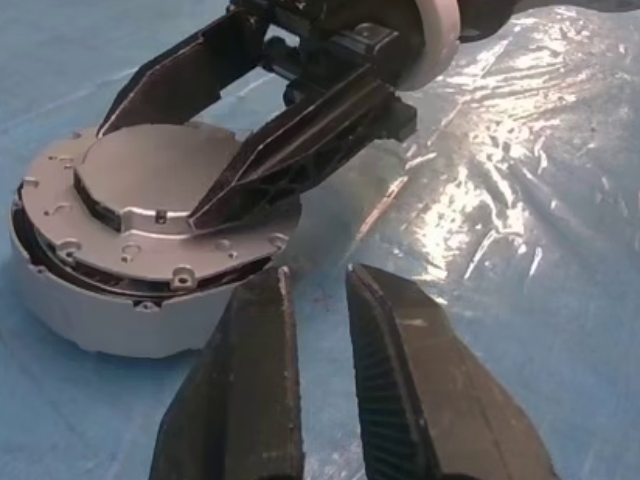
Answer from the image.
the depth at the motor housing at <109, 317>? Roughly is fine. Approximately 17 centimetres.
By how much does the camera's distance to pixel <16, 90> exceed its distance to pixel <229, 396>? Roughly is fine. Approximately 24 centimetres.
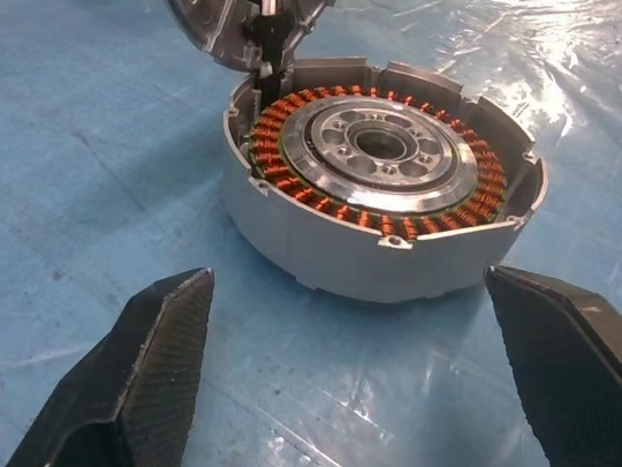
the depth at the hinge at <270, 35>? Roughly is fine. Approximately 16 centimetres.
